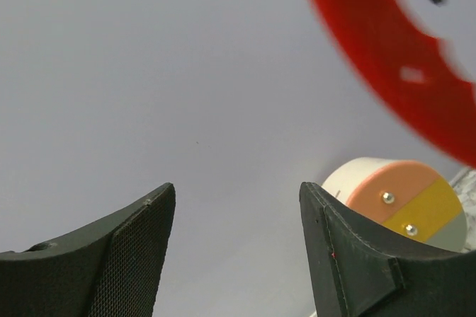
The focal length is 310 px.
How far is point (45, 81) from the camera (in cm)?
58.8
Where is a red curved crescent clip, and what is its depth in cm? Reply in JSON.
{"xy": [388, 49], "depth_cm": 9.9}
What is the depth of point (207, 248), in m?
0.67
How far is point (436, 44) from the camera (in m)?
0.10
